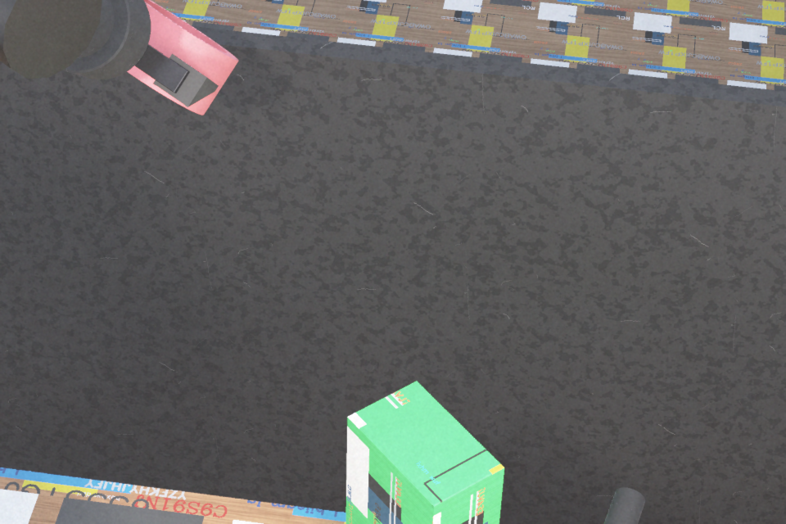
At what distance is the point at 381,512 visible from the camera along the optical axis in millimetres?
1442

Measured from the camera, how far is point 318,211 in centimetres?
174.0

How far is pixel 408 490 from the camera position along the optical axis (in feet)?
4.560

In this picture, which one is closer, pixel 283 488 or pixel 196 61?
pixel 196 61

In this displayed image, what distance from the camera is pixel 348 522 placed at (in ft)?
4.916

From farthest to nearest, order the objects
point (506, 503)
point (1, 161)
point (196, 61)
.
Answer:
1. point (506, 503)
2. point (1, 161)
3. point (196, 61)

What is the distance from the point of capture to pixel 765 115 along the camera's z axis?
1.601 meters

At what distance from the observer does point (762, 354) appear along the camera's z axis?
5.828 ft

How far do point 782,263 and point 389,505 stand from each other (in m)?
0.462

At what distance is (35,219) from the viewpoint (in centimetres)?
179.5

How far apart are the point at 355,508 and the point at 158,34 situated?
0.370 meters

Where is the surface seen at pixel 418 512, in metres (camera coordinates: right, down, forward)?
(0.018, 0.171, 1.389)

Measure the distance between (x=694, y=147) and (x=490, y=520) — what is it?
38.6 cm

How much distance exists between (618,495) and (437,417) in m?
0.137

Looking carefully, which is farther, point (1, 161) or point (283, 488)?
point (283, 488)

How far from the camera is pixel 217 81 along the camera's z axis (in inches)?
58.77

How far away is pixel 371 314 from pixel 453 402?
0.416 feet

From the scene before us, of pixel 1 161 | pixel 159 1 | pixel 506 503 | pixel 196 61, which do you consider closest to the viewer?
pixel 196 61

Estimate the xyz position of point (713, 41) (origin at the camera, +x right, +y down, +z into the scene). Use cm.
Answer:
(49.9, -34.4, 316.7)

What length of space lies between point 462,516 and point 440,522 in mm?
20

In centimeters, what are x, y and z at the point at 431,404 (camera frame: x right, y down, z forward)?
(2.7, 10.1, 143.4)

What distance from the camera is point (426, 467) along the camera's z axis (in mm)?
1390

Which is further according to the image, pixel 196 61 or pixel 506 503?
pixel 506 503
